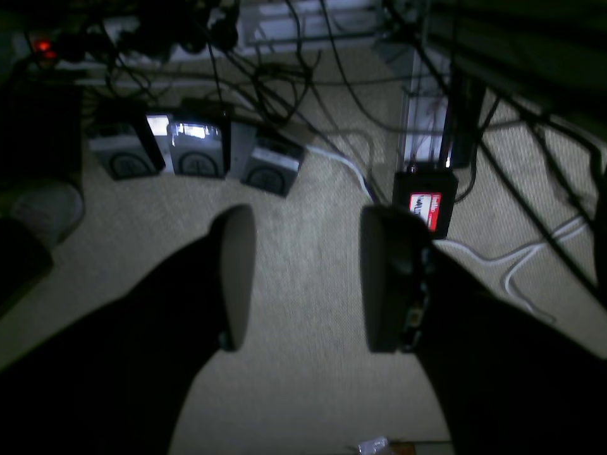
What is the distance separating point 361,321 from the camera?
0.904 meters

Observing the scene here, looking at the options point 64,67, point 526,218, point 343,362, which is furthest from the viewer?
point 343,362

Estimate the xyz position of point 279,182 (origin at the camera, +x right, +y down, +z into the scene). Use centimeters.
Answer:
(-4.2, -8.2, 62.4)

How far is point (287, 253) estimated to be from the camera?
0.768 meters

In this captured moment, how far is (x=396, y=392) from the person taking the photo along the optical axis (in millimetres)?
1106

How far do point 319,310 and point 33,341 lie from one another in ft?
2.774

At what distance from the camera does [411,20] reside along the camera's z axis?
407mm

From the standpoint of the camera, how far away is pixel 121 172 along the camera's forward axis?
0.622 metres

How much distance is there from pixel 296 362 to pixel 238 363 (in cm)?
17.7

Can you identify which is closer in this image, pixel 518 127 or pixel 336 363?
pixel 518 127

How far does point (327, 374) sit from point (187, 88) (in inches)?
34.79

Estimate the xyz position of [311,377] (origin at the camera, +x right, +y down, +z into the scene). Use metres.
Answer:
(0.025, 0.471, 1.072)

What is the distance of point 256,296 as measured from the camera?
858 mm

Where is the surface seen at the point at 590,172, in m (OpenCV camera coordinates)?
(0.552, -0.105, 0.640)

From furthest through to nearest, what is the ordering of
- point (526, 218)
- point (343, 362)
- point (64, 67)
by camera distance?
point (343, 362), point (526, 218), point (64, 67)

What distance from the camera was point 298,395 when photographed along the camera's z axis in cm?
113.8

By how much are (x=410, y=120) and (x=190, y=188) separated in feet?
1.372

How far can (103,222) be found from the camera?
2.393ft

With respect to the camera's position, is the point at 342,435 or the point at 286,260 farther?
the point at 342,435

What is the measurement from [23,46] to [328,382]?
1.062 meters

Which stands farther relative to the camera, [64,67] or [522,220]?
[522,220]

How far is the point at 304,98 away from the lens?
565mm

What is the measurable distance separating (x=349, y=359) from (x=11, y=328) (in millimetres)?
962
